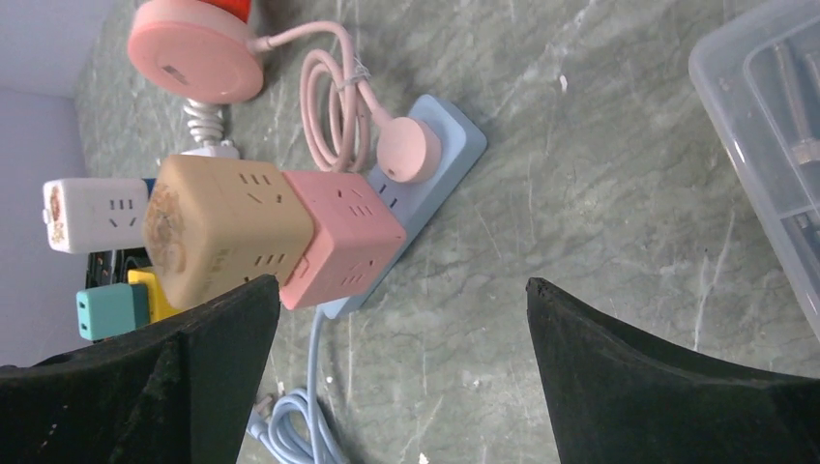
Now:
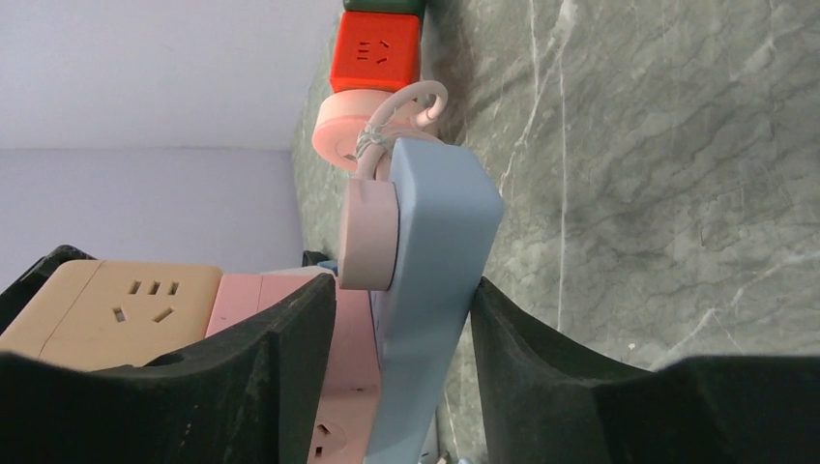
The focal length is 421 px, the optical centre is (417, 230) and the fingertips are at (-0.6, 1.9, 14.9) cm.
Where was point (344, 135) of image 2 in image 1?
[166, 44]
